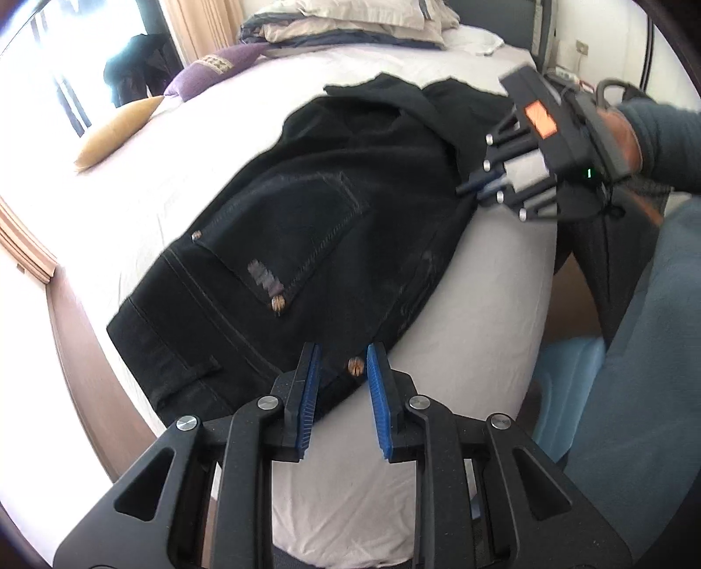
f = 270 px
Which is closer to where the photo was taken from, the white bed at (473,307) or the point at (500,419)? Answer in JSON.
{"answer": "point at (500,419)"}
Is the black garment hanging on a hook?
No, it is lying flat.
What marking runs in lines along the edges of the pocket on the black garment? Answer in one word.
Stitching
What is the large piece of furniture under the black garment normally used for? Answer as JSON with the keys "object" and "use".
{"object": "bed", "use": "sleeping"}
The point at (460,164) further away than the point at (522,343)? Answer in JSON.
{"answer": true}
